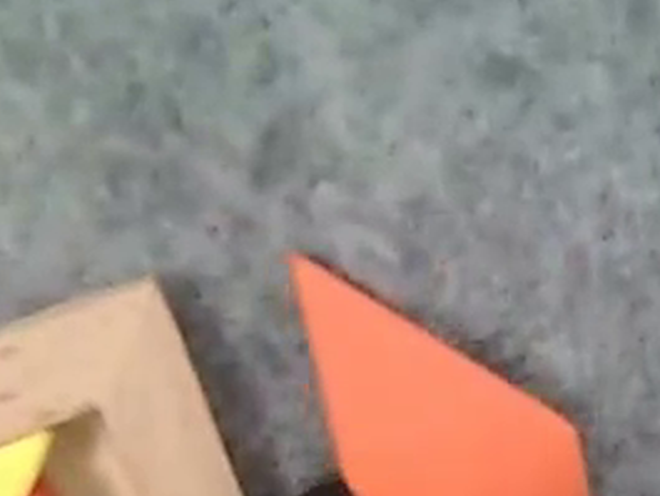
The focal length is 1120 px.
Question: Give the depth of the point at (382, 18) relative to the camera. [cm] Digits only.
Answer: 11.8

Question: What is the distance between the camera and the point at (292, 51), in cm? Digits only.
Answer: 11.7

Question: How distant is the point at (367, 85) from the point at (295, 452), in cm? Digits only.
Answer: 4.0

Question: Find the depth of the point at (190, 215). [cm] Digits only.
Answer: 11.7

Question: Can you tell how far the point at (454, 68) is from the camera, in cm? Digits only.
Answer: 12.0

Question: Between the point at (190, 215) and the point at (292, 51), how far is it, in cm? Digits only.
Answer: 2.0

